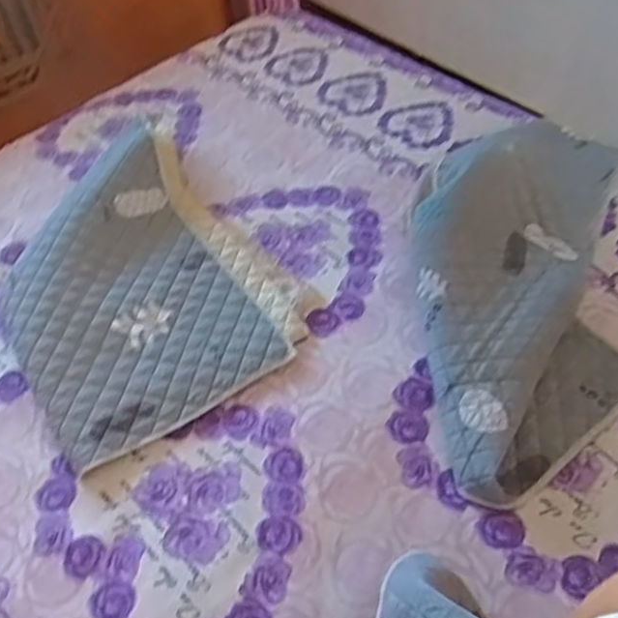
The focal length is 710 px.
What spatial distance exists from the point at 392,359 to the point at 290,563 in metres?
0.415

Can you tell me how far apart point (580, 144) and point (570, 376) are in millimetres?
636

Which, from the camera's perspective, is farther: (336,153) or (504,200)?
(336,153)

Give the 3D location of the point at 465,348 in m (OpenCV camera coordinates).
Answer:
(0.271, 0.069, 1.241)

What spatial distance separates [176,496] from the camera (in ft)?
3.819

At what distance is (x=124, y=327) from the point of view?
1.369 metres

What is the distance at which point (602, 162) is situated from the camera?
5.286 feet

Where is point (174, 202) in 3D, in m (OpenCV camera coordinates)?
(-0.313, -0.247, 1.629)

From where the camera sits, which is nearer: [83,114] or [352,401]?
[352,401]

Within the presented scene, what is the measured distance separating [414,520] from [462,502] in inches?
3.24

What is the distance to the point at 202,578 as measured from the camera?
1.069 metres

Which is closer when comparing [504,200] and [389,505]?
[389,505]

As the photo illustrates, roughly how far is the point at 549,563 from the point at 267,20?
189.4cm

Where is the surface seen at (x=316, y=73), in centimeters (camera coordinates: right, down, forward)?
(2.1, -69.1, 208.2)

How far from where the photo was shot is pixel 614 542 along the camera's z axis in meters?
1.086

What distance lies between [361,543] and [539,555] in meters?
0.266

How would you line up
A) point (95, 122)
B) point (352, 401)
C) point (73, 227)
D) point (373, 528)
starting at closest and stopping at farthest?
point (373, 528) < point (352, 401) < point (73, 227) < point (95, 122)

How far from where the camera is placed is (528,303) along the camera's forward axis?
1301 mm

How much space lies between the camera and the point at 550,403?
1.237m

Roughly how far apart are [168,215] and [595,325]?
92.3 cm

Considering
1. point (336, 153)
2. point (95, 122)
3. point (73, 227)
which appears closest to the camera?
point (73, 227)

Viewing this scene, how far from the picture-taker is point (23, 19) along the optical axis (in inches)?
97.60

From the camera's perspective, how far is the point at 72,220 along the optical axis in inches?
57.30
